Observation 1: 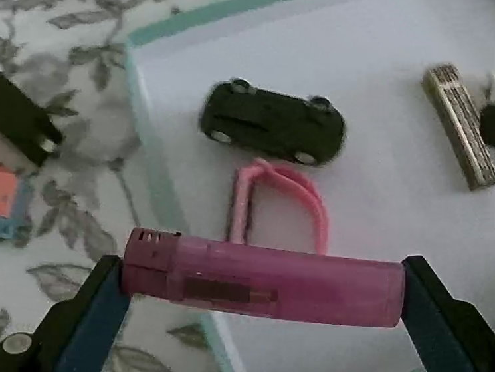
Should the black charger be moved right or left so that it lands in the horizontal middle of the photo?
right

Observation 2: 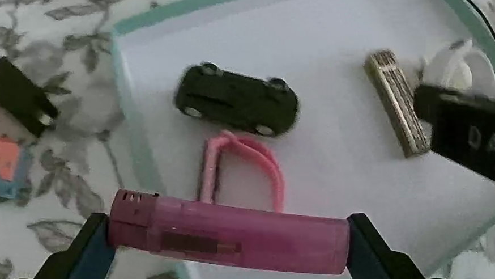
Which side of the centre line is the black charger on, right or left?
left

